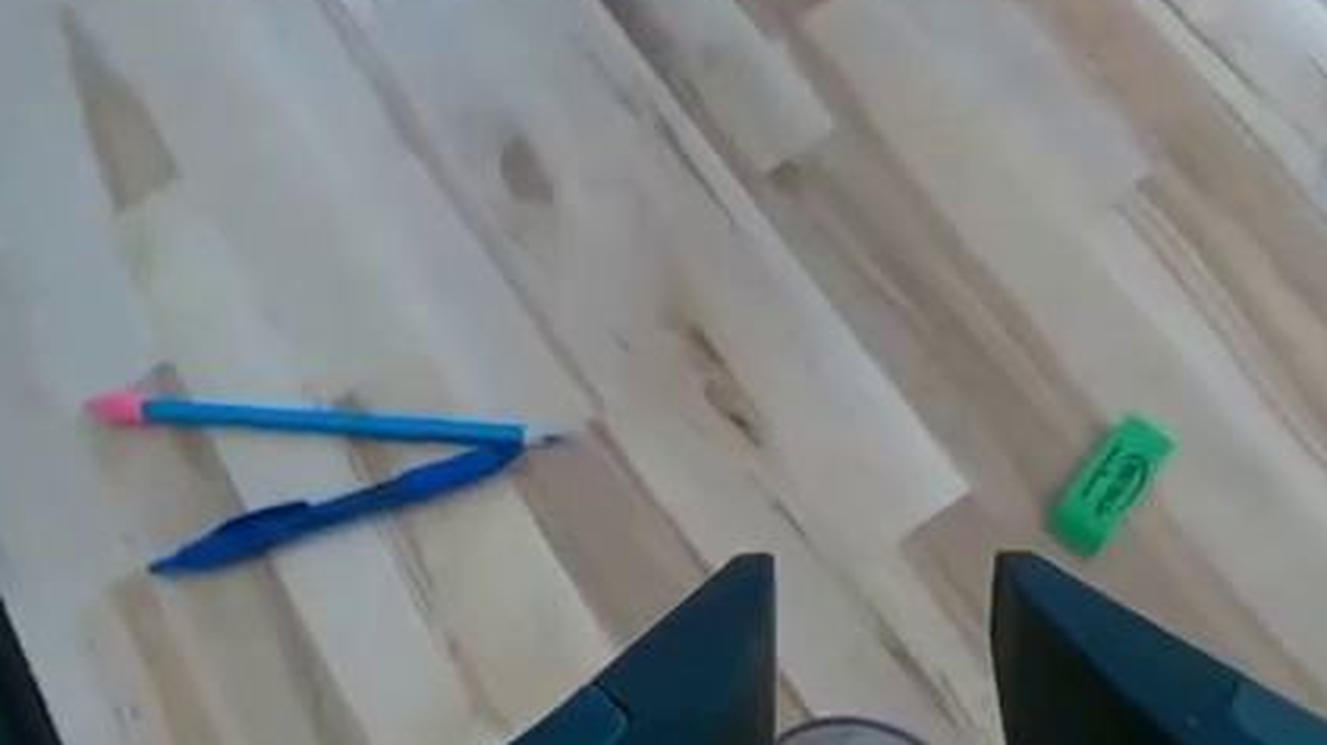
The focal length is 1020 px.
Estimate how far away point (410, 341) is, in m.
0.388
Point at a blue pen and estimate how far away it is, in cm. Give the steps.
Location: (272, 526)
Opposite edges: (151, 568), (519, 447)
Size in the image = √((519 - 151)² + (568 - 447)²) = 387 px
Physical size ≈ 14.2 cm
Distance = focal length × physical size / size in the image = 1020 × 14.2 / 387 = 37.4 cm
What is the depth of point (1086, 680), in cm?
7.9
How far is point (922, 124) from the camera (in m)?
0.394
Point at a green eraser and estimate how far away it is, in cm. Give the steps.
Location: (1111, 482)
Opposite edges: (1066, 541), (1155, 427)
Size in the image = √((1155 - 1066)² + (541 - 427)²) = 145 px
Physical size ≈ 5.0 cm
Distance = focal length × physical size / size in the image = 1020 × 5.0 / 145 = 35.2 cm
